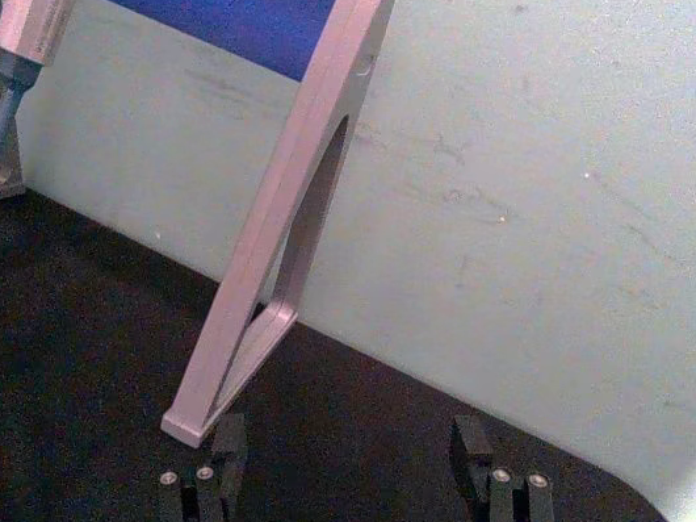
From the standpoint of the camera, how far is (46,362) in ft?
1.002

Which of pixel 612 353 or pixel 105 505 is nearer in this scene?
pixel 105 505

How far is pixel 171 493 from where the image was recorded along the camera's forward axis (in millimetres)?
130

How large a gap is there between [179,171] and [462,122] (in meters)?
0.239

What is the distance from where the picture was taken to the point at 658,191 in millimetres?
362

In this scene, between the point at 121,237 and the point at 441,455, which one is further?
the point at 121,237

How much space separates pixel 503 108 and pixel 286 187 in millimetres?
185

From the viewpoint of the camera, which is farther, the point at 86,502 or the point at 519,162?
the point at 519,162

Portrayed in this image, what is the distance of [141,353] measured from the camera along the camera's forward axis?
0.343 metres

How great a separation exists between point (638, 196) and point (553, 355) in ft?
0.442

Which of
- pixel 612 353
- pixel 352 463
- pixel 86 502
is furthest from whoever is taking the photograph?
pixel 612 353

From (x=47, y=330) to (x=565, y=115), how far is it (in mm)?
375

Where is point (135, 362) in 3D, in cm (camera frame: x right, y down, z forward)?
(-14.0, 6.7, 33.4)

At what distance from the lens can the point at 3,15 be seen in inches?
9.92

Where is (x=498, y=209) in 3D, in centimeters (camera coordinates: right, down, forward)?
(11.2, -3.8, 39.1)

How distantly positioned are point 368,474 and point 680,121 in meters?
0.305

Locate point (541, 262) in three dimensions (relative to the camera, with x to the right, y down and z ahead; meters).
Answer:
(0.145, 0.001, 0.394)

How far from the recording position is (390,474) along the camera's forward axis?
0.333 meters

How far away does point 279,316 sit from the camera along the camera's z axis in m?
0.417

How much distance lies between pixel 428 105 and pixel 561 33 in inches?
3.75

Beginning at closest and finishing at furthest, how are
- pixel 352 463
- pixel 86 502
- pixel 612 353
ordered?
pixel 86 502 < pixel 352 463 < pixel 612 353

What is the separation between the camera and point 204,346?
0.938ft

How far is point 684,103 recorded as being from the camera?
342 mm
